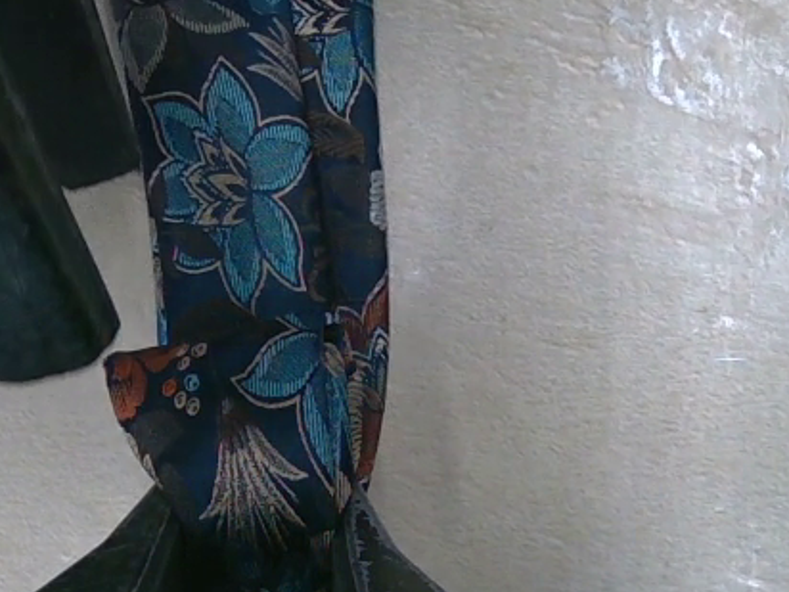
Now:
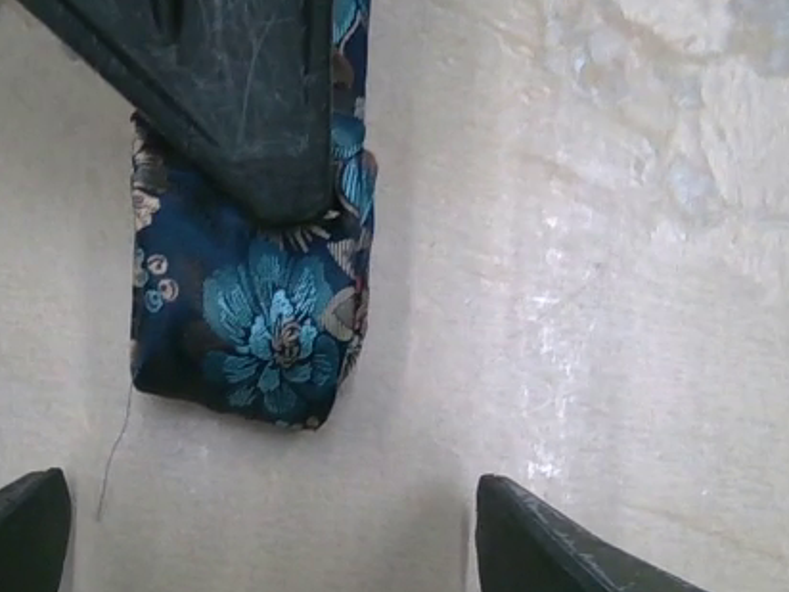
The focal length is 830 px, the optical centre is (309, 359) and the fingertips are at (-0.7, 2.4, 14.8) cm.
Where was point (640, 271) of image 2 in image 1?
[757, 307]
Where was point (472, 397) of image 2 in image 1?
[569, 483]
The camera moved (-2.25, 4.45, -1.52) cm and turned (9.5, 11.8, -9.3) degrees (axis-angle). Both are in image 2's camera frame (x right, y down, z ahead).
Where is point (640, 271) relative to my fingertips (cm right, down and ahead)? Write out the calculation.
Same point in image 1: (757, 307)
Lens distortion: small
With the camera's turn undone = (757, 307) rotated by (-9.5, -11.8, 9.3) degrees = (551, 498)
Shift in y = 498 - 271 = 227 px
Pixels from centre = 498 - 359 = 139 px
Depth = (focal length * move down - pixels from centre * move ahead) / shift = (830 * 4.45 - 139 * (-1.52)) / 227 = (3693.5 - (-211.28)) / 227 = 3904.78 / 227 = 17.2 cm
Right of the camera = (x - centre x) * depth / focal length = (640 - 309) * 17.2 / 830 = 6.9 cm
Down from the camera = (y - centre y) * depth / focal length = (271 - 359) * 17.2 / 830 = -1.8 cm
From the fingertips = (right, down, depth) - fingertips = (6.9, -1.8, 17.2) - (-0.7, 2.4, 14.8) = (7.6, -4.2, 2.4) cm
Is that point where the fingertips would close? no
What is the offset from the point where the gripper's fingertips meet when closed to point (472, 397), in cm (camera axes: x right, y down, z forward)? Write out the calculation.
Same point in image 1: (569, 483)
Lens distortion: small
With the camera's turn undone = (569, 483) rotated by (-9.5, -11.8, 9.3) degrees = (363, 648)
Shift in y = 648 - 397 = 251 px
Pixels from centre = 648 - 359 = 289 px
Depth = (focal length * move down - pixels from centre * move ahead) / shift = (830 * 4.45 - 289 * (-1.52)) / 251 = (3693.5 - (-439.28)) / 251 = 4132.78 / 251 = 16.5 cm
Right of the camera = (x - centre x) * depth / focal length = (472 - 309) * 16.5 / 830 = 3.2 cm
Down from the camera = (y - centre y) * depth / focal length = (397 - 359) * 16.5 / 830 = 0.8 cm
From the fingertips = (right, down, depth) - fingertips = (3.2, 0.8, 16.5) - (-0.7, 2.4, 14.8) = (3.9, -1.6, 1.7) cm
Is that point where the fingertips would close? no
